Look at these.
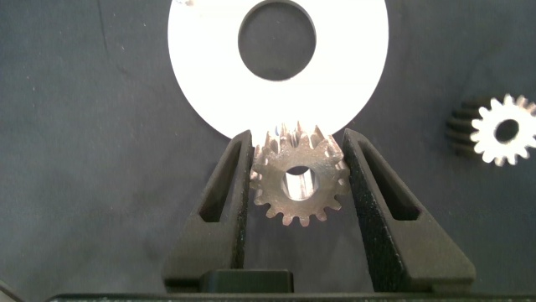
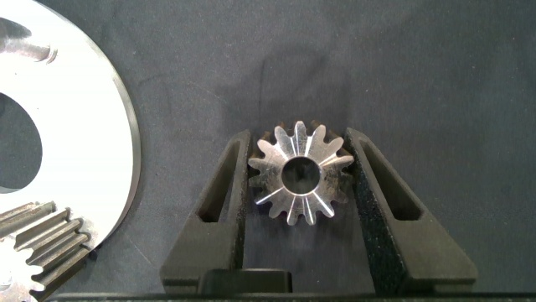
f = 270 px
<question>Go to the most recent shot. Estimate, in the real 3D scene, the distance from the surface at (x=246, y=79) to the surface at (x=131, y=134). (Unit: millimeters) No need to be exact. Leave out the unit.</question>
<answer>59</answer>
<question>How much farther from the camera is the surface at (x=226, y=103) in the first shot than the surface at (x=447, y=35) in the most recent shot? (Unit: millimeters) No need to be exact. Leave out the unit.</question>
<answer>63</answer>
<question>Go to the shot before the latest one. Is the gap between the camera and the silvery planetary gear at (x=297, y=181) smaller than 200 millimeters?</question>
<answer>Yes</answer>
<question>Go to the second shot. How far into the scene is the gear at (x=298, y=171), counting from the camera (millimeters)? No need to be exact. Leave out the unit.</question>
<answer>114</answer>
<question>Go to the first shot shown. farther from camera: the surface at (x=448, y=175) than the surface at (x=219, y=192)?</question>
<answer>Yes</answer>
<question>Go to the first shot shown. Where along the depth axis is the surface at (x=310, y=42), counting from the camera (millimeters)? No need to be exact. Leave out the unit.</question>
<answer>176</answer>
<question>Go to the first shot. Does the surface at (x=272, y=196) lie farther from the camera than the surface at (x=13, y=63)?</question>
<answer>No</answer>
